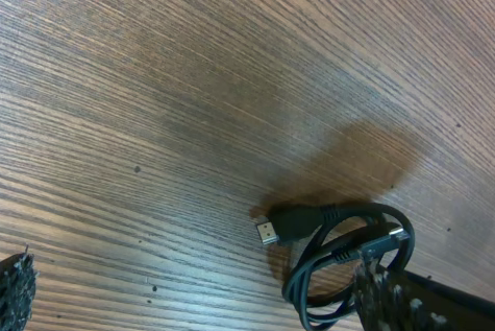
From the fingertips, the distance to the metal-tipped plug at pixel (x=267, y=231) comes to 126 millimeters.
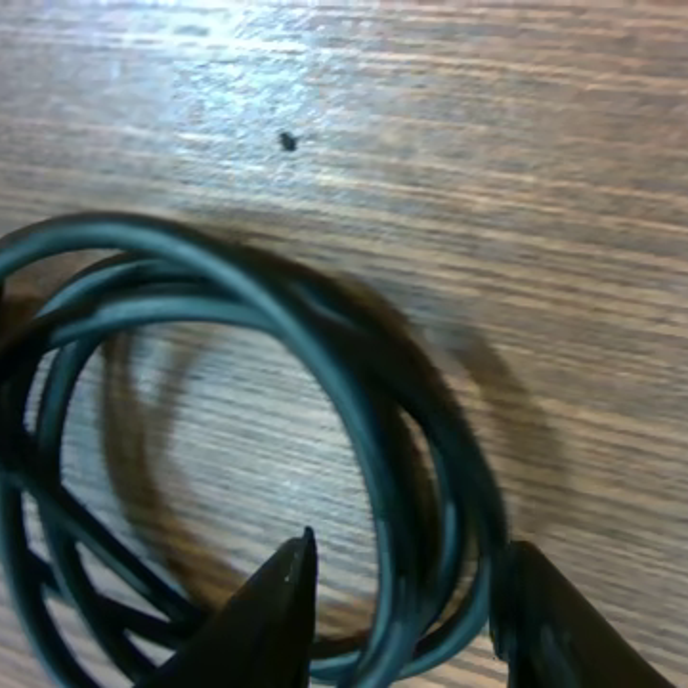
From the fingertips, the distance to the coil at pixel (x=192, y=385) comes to 57 millimeters.
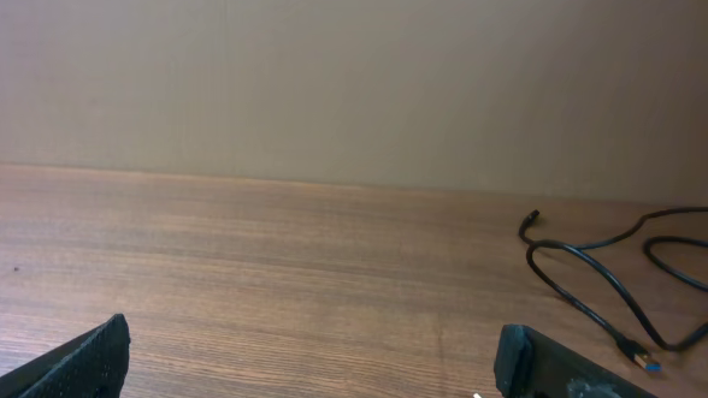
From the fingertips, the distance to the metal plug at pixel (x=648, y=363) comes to 355 millimeters.
